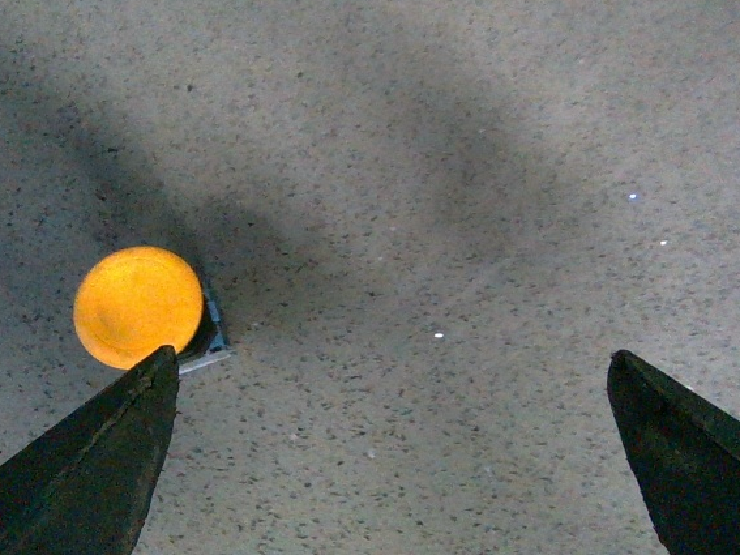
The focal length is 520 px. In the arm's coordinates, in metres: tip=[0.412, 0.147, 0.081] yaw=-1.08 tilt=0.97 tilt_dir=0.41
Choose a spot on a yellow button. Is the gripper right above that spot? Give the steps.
Yellow button: pixel (140, 297)
Where the gripper would land: (327, 432)
Gap right in the image ≈ -0.066 m
Gap up in the image ≈ 0.031 m
Image right, in the arm's axes = (cos(yaw), sin(yaw)) = (cos(-1.08), sin(-1.08)) = (0.471, -0.882)
Image up, in the arm's axes = (-sin(yaw), cos(yaw)) = (0.882, 0.471)
Move = gap right · image right + gap up · image up = -0.066 · (0.471, -0.882) + 0.031 · (0.882, 0.471) = (-0.004, 0.073) m
Goal = tip + move = (0.412, 0.147) + (-0.004, 0.073) = (0.408, 0.220) m
Length of the move = √((-0.004)² + 0.073²) = 0.073 m
Lined up (within 0.02 m)? 0.073 ≥ 0.02, so no
